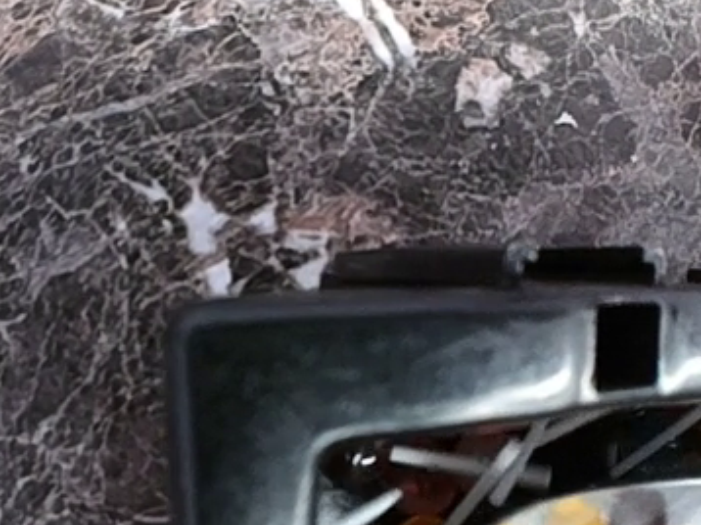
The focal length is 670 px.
Under 23 cm from the camera, the spot at pixel (615, 426)? Reply YES or NO. -> YES.
How far into the scene is the spot at pixel (306, 279), counting from the camera? -> Around 12.9 cm.
Please determine how far apart the spot at pixel (345, 38) and the spot at pixel (173, 40) are. -> Straight line: 3.5 cm.
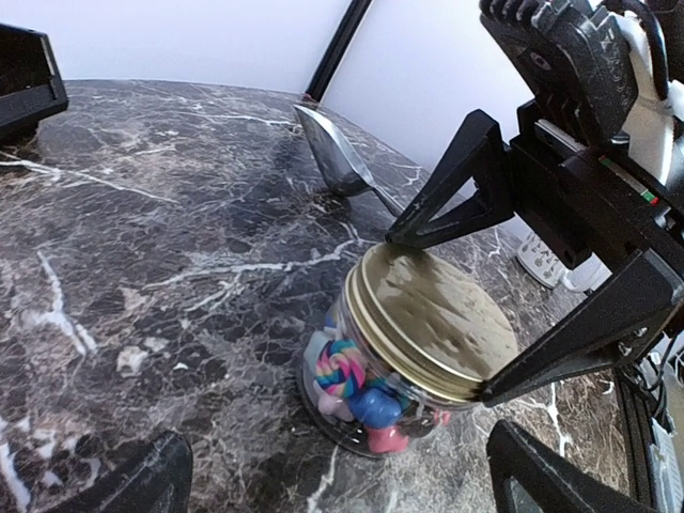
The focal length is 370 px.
Under 17 cm from the camera, the spot at pixel (617, 204)? Reply YES or NO. -> YES.
How far into the scene is the spot at pixel (218, 289), counting from the camera? -> Around 19.6 cm.
Please determine how far apart the spot at pixel (172, 282) and the spot at pixel (295, 273) are. -> Straight line: 8.2 cm.
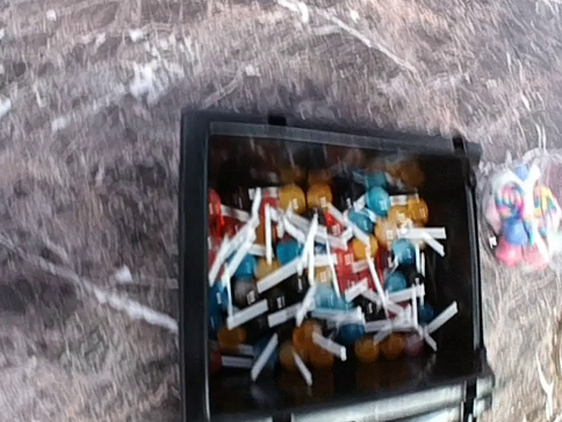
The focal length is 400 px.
Under 27 cm from the camera, the spot at pixel (368, 272)? Reply YES or NO. -> YES.
How far into the scene is the spot at pixel (481, 184), counting from the camera? -> Around 27.8 cm.
Please determine how far apart the spot at pixel (250, 333) and the spot at pixel (544, 185) are. -> Straight line: 22.6 cm.
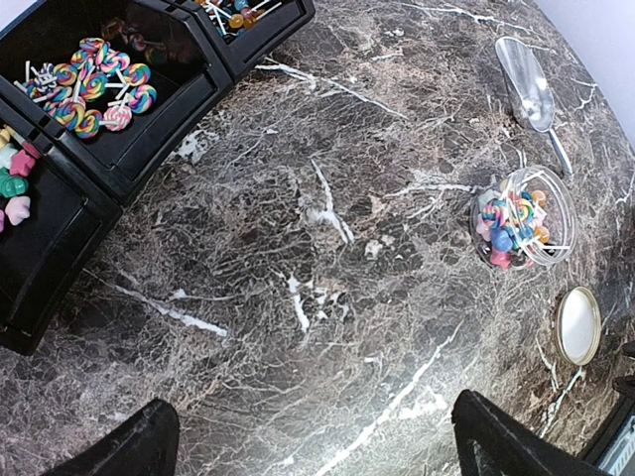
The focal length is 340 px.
Under 50 cm from the camera, the spot at pixel (330, 273)? Reply YES or NO. -> YES.
How far into the scene is the spot at pixel (464, 359), counting from the camera? -> Around 24.9 cm.
Please determine how far apart the spot at pixel (258, 241) and the spot at pixel (330, 273) are. -> Straight line: 5.6 cm.
